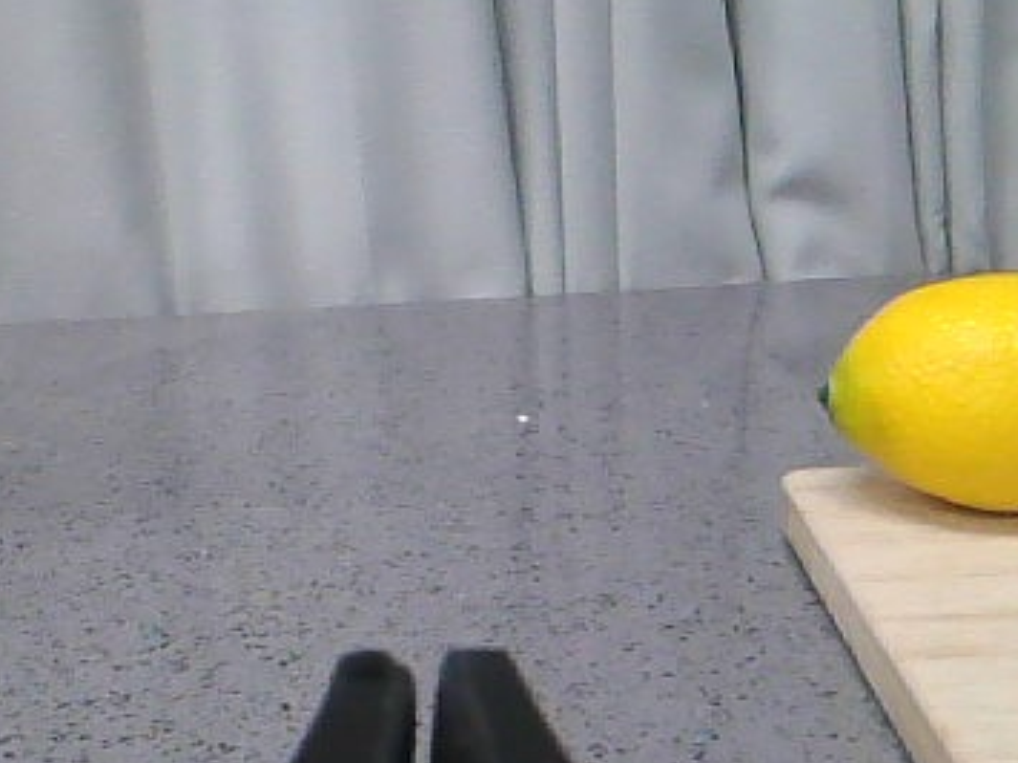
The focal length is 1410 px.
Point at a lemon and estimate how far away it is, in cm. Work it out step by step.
Position in the image: (1002, 391)
Opposite edges: (1005, 273), (1005, 509)
Apparent size = 509 − 273 = 236 px
Actual size ≈ 6.4 cm
Depth = focal length × actual size / apparent size = 1410 × 6.4 / 236 = 38.2 cm
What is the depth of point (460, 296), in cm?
75.3
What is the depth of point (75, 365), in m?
0.673
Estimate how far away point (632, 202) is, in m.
0.732
